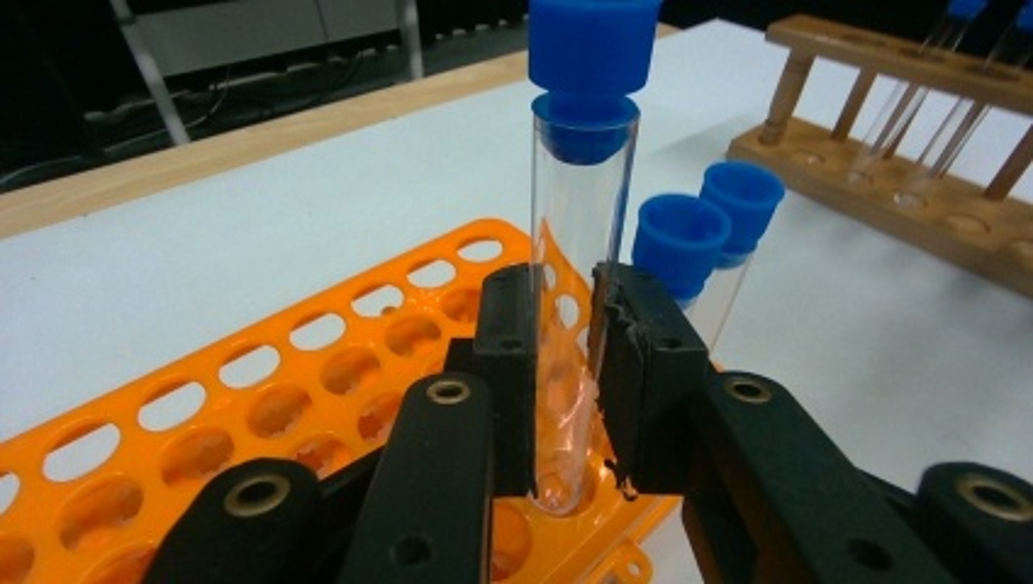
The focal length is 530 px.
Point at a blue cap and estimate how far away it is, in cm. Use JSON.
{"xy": [683, 232], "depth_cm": 8.6}
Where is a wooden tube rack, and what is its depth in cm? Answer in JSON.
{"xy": [970, 225], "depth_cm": 28.1}
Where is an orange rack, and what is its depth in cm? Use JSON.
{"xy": [288, 390], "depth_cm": 15.5}
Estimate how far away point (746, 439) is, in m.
0.061
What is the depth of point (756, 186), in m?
0.109
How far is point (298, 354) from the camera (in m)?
0.164
